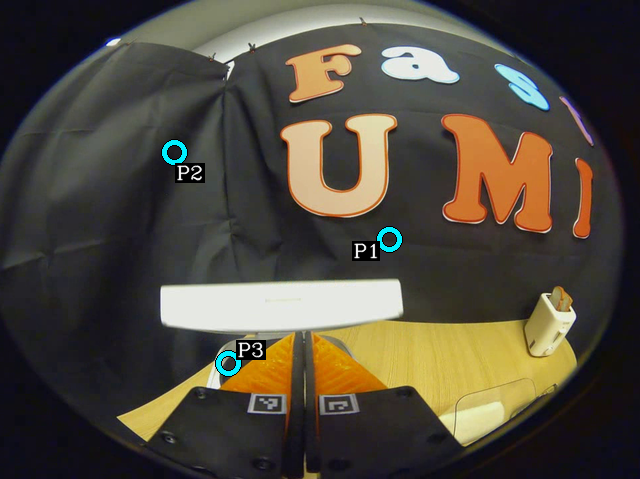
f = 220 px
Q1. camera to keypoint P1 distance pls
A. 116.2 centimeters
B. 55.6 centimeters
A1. B. 55.6 centimeters

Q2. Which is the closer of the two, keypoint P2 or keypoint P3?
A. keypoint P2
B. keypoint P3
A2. B. keypoint P3

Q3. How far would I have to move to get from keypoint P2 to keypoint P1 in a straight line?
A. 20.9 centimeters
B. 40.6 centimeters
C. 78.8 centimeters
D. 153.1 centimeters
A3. C. 78.8 centimeters

